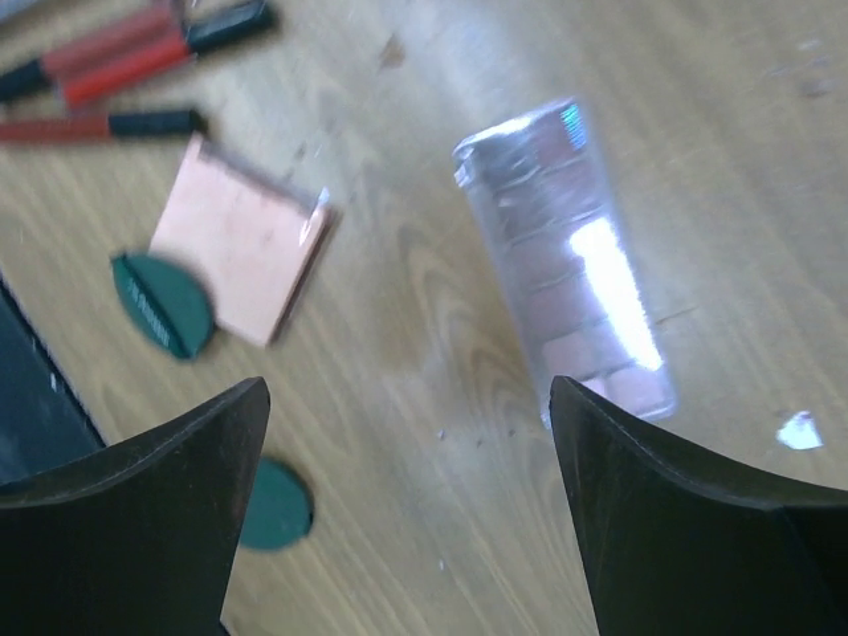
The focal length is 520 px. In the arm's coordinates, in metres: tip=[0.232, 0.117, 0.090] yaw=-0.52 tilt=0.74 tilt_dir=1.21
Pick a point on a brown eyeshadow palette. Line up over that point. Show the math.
Brown eyeshadow palette: pixel (531, 175)
Going straight down, the gripper lands at: (438, 340)
Offset right in the picture ≈ 0.039 m
Offset up in the picture ≈ 0.067 m
Picture right, in the arm's axes = (cos(yaw), sin(yaw)) = (cos(-0.52), sin(-0.52)) = (0.868, -0.497)
Picture up, in the arm's axes = (-sin(yaw), cos(yaw)) = (0.497, 0.868)
Move = offset right × picture right + offset up × picture up = 0.039 × (0.868, -0.497) + 0.067 × (0.497, 0.868) = (0.067, 0.039) m
New position = tip + move = (0.232, 0.117) + (0.067, 0.039) = (0.299, 0.156) m
Length of the move = √(0.067² + 0.039²) = 0.078 m
Lined up before the move (within 0.02 m)? 0.078 ≥ 0.02, so no
